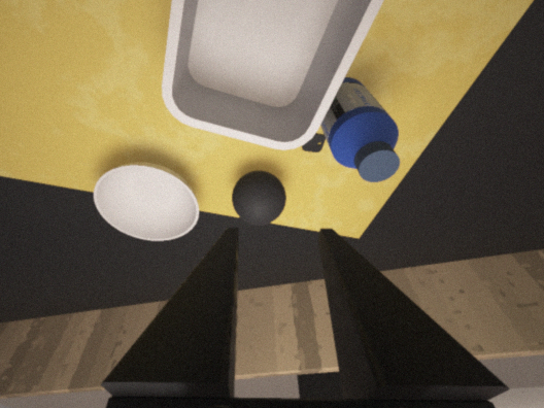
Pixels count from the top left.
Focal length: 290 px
Input: Which way should the end effector shift to line up with the bowl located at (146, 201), left or right?
Output: Left.
Input: how much distance between gripper fingers and the bin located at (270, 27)
Output: ~22.0 cm.
Input: Please say distance from gripper finger tip until the ball.
Output: ~20.6 cm.
Input: distance left right from fingers to the key?
Output: Right by 6.6 cm.
